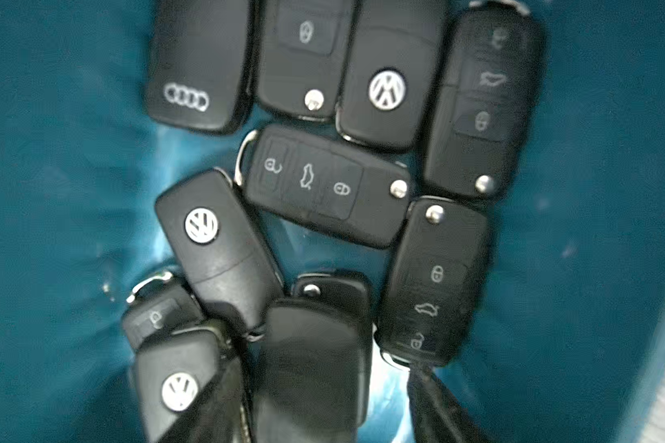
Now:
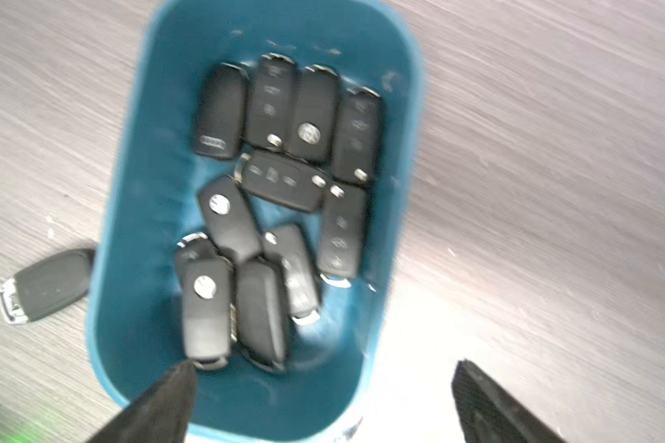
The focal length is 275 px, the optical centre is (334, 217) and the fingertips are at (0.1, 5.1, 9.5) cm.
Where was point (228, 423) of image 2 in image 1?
out of view
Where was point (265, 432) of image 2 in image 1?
out of view
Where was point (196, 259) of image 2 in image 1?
[162, 334]
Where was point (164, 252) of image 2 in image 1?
[105, 306]
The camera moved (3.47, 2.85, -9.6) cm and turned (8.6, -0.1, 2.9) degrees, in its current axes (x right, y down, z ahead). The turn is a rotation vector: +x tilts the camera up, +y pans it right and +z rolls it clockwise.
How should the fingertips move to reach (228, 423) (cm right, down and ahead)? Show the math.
Match in image 1: out of view, so can't triangulate
Estimated depth ≈ 15.5 cm
Right of the camera ≈ -6.0 cm
Down from the camera ≈ 10.9 cm
From the fingertips = (right, down, depth) − fingertips = (-6.0, 10.9, 15.5) − (0.1, 5.1, 9.5) = (-6.1, 5.8, 6.0) cm
Between the fingers? no
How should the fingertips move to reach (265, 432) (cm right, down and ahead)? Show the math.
Match in image 1: out of view, so can't triangulate
Estimated depth ≈ 15.3 cm
Right of the camera ≈ -3.8 cm
Down from the camera ≈ 11.2 cm
From the fingertips = (right, down, depth) − fingertips = (-3.8, 11.2, 15.3) − (0.1, 5.1, 9.5) = (-3.9, 6.1, 5.8) cm
Between the fingers? no
